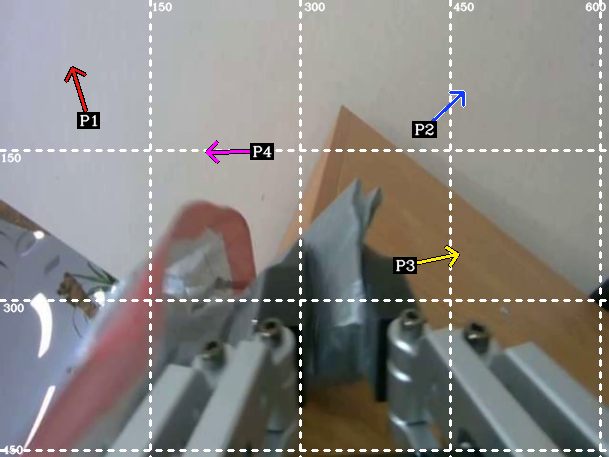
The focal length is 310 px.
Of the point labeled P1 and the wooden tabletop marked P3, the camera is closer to the wooden tabletop marked P3.
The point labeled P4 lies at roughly 458 mm from the camera.
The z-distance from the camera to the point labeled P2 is 382 mm.
